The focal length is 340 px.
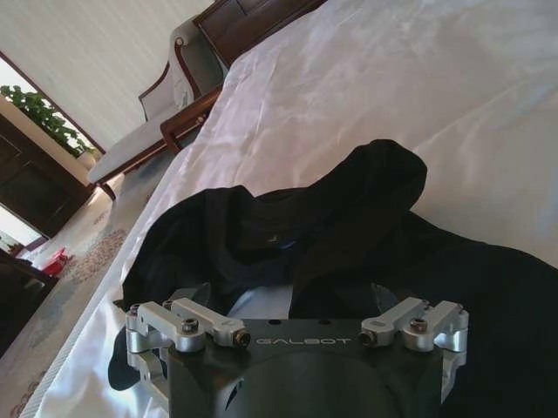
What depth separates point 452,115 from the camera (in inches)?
15.46

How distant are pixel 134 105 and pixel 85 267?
6.305 feet

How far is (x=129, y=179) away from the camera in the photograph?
156.58 inches

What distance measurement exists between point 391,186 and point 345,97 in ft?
1.125

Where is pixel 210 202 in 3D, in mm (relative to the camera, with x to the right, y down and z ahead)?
(-65, -9, 348)

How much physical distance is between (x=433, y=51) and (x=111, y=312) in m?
0.610

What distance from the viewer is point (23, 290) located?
2.677 meters

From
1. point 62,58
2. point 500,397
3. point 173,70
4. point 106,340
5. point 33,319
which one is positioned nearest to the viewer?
point 500,397

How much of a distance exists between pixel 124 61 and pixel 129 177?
1.307m

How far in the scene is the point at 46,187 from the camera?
13.906 ft

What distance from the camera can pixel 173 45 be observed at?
263.9cm

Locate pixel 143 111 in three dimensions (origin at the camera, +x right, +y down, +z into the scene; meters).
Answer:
(-1.456, -1.110, 3.773)

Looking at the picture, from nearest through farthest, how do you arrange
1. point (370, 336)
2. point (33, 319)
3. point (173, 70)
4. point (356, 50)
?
point (370, 336) → point (356, 50) → point (33, 319) → point (173, 70)

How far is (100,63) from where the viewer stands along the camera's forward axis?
11.381 ft

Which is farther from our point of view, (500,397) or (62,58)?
(62,58)

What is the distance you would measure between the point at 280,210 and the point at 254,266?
0.057 meters

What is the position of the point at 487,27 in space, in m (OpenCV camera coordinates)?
(0.300, -0.258, 0.475)

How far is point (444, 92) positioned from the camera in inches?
16.93

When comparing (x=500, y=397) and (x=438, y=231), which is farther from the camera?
(x=438, y=231)

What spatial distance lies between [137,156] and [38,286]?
1.411m

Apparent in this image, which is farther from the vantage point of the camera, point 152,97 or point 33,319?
point 152,97

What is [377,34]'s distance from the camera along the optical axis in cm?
69.9

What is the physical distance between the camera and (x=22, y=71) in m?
3.581
